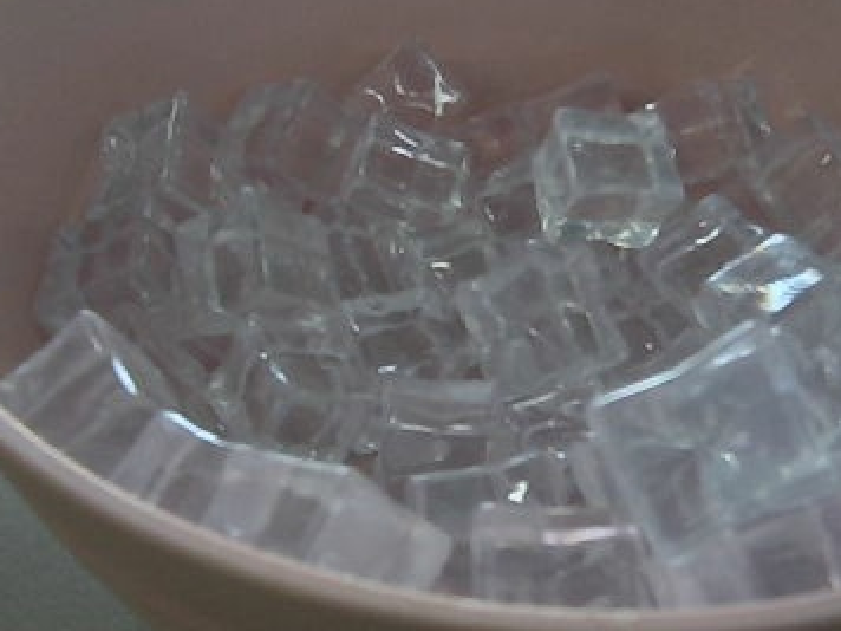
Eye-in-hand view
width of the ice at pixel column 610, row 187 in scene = 3.1 cm
